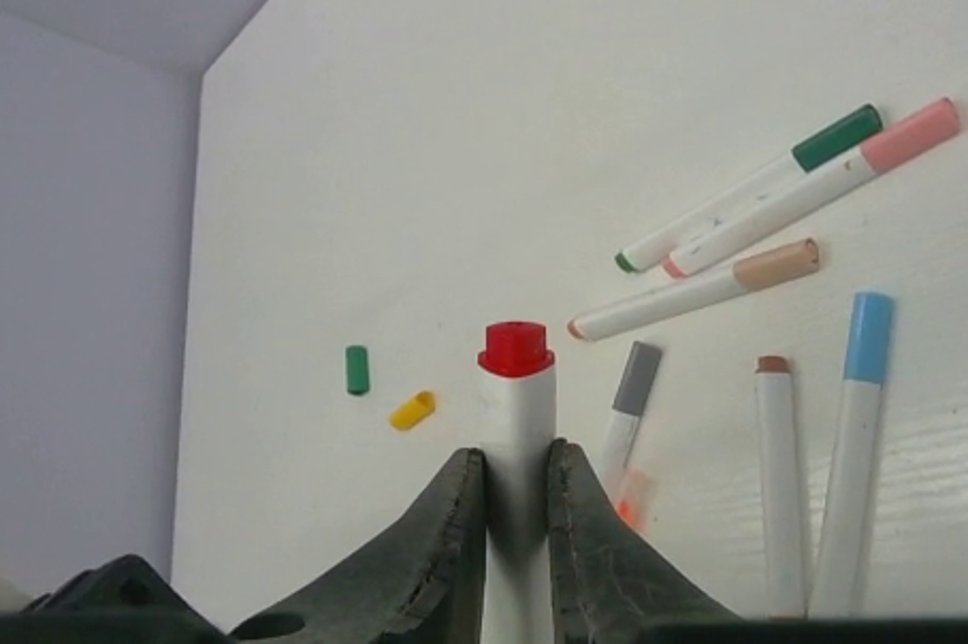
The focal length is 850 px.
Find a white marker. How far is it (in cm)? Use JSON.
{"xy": [932, 124], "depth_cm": 27.5}
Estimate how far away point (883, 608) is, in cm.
26.9
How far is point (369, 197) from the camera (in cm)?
56.3
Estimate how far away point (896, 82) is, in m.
0.294
